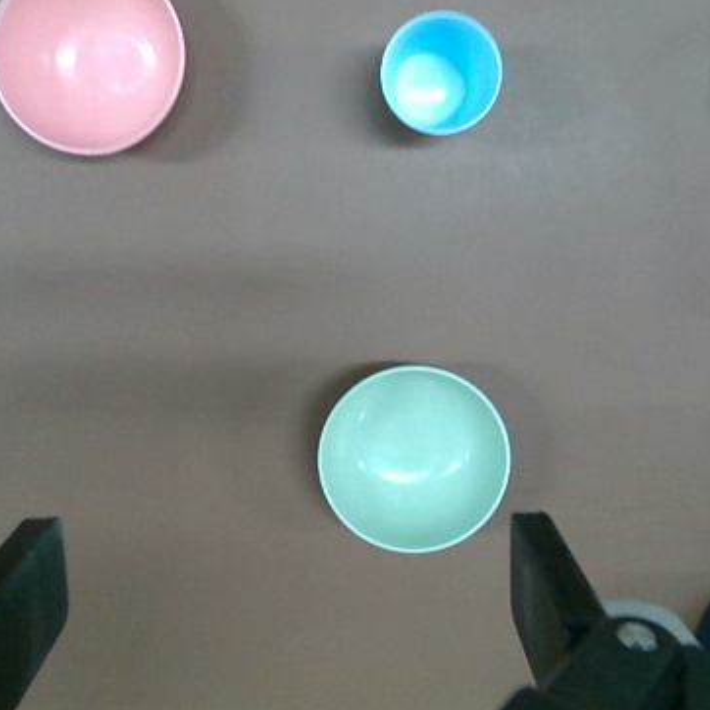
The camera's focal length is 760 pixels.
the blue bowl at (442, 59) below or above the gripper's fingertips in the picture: Above.
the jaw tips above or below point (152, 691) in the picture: Above.
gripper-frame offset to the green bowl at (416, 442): Right: 0.073 metres, down: 0.135 metres and forward: 0.399 metres.
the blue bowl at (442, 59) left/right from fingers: Right: 0.088 metres.
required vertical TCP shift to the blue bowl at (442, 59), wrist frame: Up: 0.150 metres.
